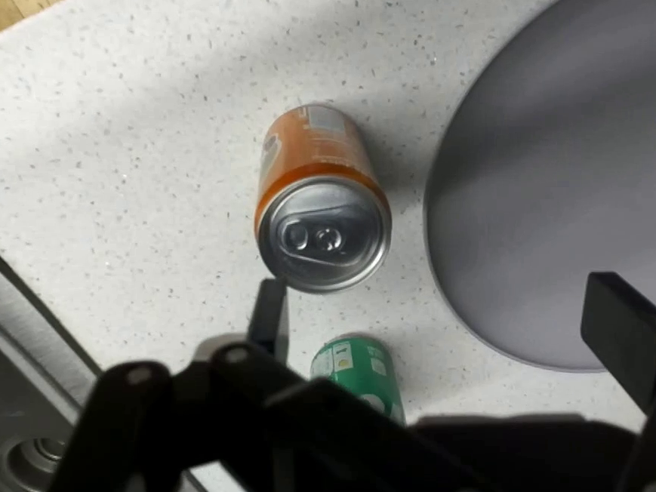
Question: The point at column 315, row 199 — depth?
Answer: 8.4 inches

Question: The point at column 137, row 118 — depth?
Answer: 11.6 inches

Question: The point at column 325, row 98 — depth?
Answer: 11.7 inches

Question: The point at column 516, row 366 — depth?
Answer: 15.7 inches

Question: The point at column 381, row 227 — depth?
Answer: 8.7 inches

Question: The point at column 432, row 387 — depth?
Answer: 15.9 inches

